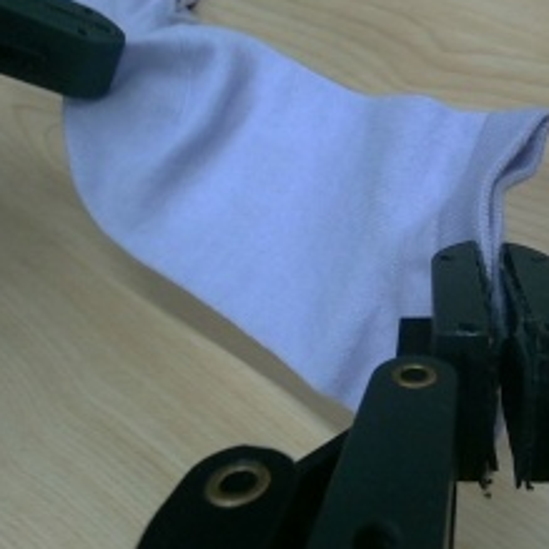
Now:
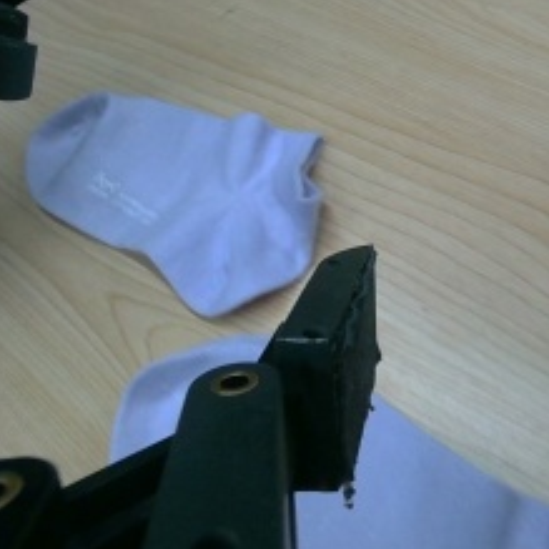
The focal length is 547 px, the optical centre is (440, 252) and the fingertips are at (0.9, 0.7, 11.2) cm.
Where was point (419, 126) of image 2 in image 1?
out of view
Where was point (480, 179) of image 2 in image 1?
[329, 8]
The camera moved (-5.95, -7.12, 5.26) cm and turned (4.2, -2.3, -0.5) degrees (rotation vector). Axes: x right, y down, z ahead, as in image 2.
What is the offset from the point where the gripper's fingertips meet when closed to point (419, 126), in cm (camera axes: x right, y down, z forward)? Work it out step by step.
Match in image 1: out of view, so can't triangulate
Depth by eye ≈ 25.1 cm
Right of the camera = (x - centre x) · depth / focal length = (419 - 440) · 25.1 / 547 = -1.0 cm
Down from the camera = (y - centre y) · depth / focal length = (126 - 252) · 25.1 / 547 = -5.8 cm
Offset = (right, down, depth) - fingertips = (-1.0, -5.8, 25.1) - (0.9, 0.7, 11.2) = (-1.9, -6.5, 13.9) cm
Between the fingers? no
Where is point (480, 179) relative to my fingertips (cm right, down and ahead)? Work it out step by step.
Match in image 1: (329, 8)
Lens distortion: small
Without the rotation = (329, 8) rotated by (-4.2, 2.3, 0.5) degrees = (356, 55)
Shift in x = 356 - 480 = -124 px
Pixels from centre = 356 - 440 = -84 px
Depth = (focal length · move right - pixels from centre · move ahead) / shift = (547 · (-5.95) - (-84) · 5.26) / (-124) = (-3254.65 - (-441.84)) / (-124) = -2812.81 / (-124) = 22.7 cm
Right of the camera = (x - centre x) · depth / focal length = (480 - 440) · 22.7 / 547 = 1.7 cm
Down from the camera = (y - centre y) · depth / focal length = (179 - 252) · 22.7 / 547 = -3.0 cm
Offset = (right, down, depth) - fingertips = (1.7, -3.0, 22.7) - (0.9, 0.7, 11.2) = (0.8, -3.7, 11.5) cm
Between the fingers? no
